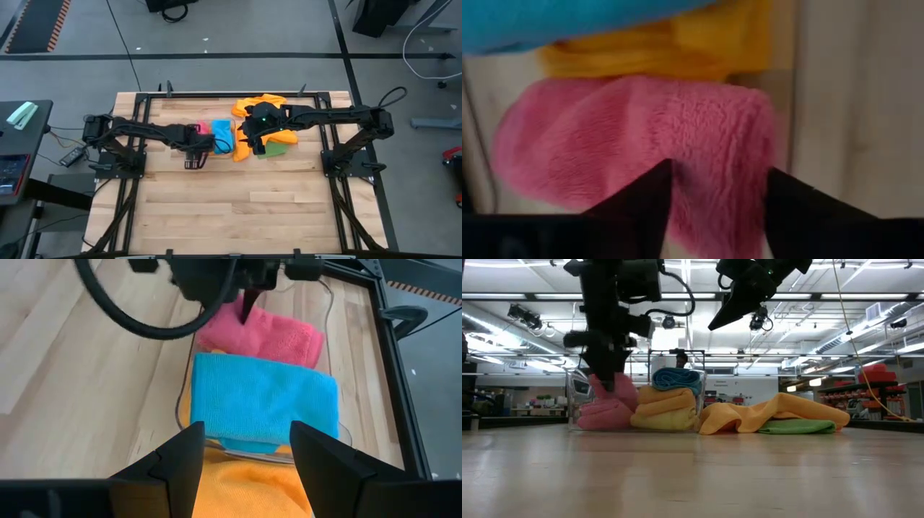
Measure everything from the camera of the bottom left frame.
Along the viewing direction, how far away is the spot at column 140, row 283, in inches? 15.5in.
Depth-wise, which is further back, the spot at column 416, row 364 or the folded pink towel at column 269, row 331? The spot at column 416, row 364.
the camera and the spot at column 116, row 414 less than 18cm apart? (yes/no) No.
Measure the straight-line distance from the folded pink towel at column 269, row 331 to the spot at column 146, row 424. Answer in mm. 210mm.
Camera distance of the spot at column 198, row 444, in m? 0.088m.
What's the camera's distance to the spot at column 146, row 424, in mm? 297mm.
